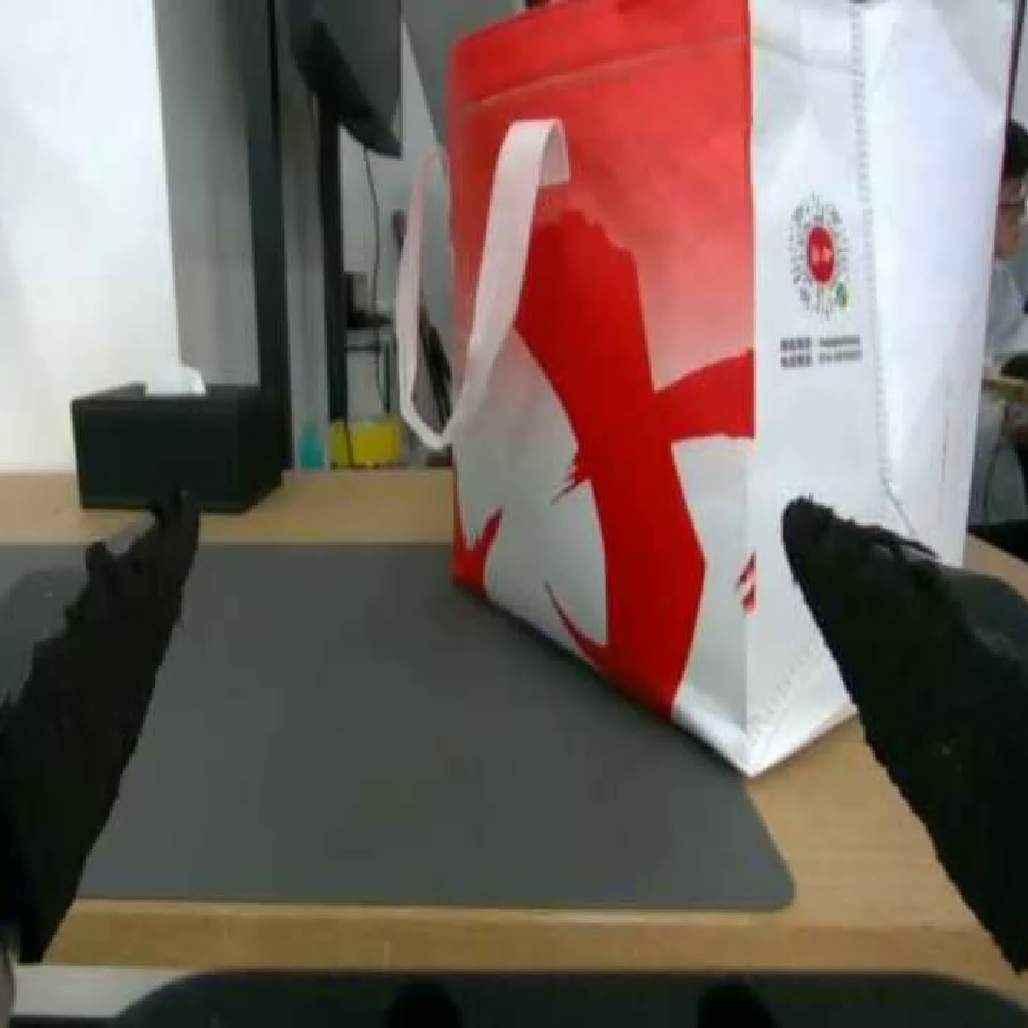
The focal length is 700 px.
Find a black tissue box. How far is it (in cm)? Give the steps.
Location: (145, 446)
Edges: (74, 447), (282, 450)
Size in pixels = sqrt((282 - 74)^2 + (450 - 447)^2) = 208 px
True size ≈ 22.8 cm
Distance from the camera = focal length * true size / size in pixels = 700 * 22.8 / 208 = 76.7 cm
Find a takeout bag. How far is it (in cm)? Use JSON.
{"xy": [724, 202], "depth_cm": 32.1}
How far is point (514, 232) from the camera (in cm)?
33.3
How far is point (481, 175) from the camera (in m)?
0.379
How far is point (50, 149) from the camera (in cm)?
88.5
